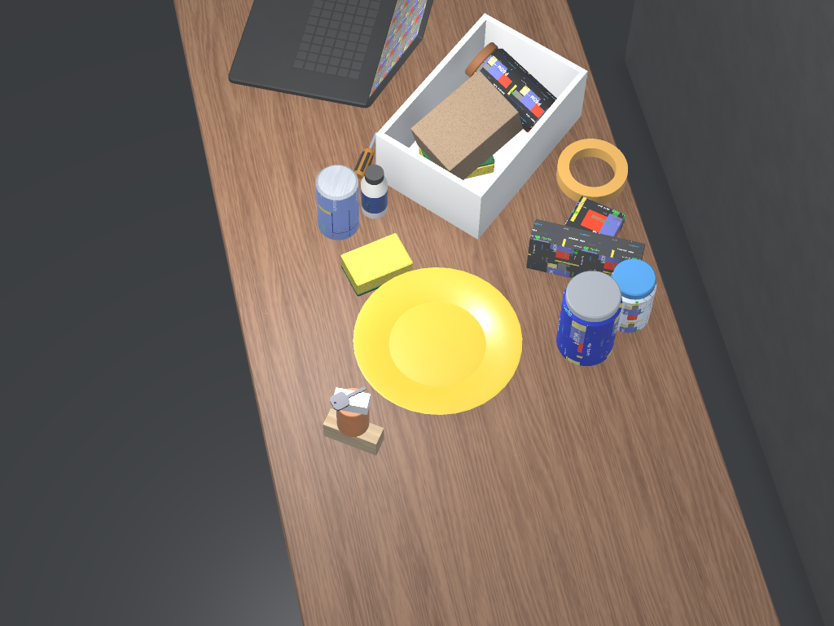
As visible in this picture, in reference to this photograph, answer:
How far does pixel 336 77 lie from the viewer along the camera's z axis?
3.111m

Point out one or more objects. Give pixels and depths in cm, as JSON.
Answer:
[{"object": "bottle", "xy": [374, 192], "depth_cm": 292.3}, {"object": "screwdriver", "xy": [365, 160], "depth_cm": 301.6}]

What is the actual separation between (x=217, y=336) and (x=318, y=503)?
1.024 m

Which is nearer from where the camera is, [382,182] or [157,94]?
[382,182]

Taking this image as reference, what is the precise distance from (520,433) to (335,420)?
0.907ft

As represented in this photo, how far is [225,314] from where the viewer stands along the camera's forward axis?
146.61 inches

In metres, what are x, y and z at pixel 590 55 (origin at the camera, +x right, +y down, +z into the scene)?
(0.378, -0.558, 4.064)

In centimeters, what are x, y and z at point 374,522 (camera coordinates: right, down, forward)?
(-6.2, 30.4, 271.9)

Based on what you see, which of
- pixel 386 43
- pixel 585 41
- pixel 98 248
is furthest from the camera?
pixel 585 41

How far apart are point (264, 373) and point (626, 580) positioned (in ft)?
2.059

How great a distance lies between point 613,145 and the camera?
303.4 cm

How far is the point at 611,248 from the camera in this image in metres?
2.860

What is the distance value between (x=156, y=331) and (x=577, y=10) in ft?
3.928

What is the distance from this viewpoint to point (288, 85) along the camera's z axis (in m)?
3.100

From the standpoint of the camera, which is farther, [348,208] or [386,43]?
[386,43]

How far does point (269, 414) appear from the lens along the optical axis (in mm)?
2805

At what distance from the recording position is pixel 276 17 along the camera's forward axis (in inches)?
124.90

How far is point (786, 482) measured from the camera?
347.8cm
